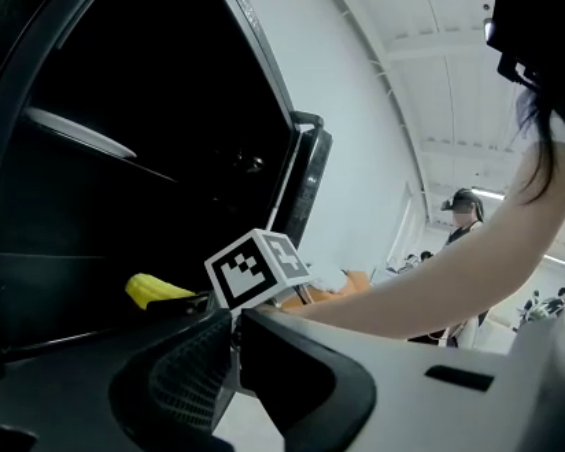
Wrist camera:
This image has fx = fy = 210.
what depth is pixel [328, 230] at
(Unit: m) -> 1.749 m.
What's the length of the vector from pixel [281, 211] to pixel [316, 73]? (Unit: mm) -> 1297 mm.
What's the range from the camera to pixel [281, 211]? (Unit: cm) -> 36.3 cm.
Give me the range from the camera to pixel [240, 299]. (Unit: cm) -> 17.9 cm.
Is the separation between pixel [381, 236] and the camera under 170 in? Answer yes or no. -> Yes.
